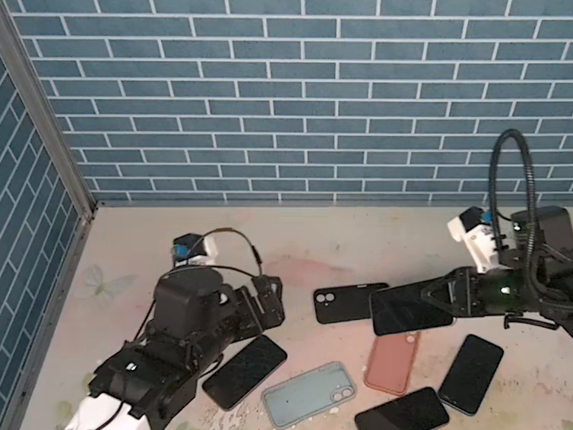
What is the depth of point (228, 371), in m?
0.97
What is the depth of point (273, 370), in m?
0.97
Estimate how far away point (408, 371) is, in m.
0.99
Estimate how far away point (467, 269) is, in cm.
71.1
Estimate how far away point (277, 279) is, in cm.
75.4
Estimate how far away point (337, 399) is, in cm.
94.3
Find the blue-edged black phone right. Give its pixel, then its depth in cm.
(466, 390), 94.0 cm
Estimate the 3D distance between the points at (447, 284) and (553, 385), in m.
0.35
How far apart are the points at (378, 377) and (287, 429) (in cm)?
18.1
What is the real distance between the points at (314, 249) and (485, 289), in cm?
50.3
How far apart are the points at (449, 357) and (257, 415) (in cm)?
35.0
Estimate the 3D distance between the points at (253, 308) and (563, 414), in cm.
58.7
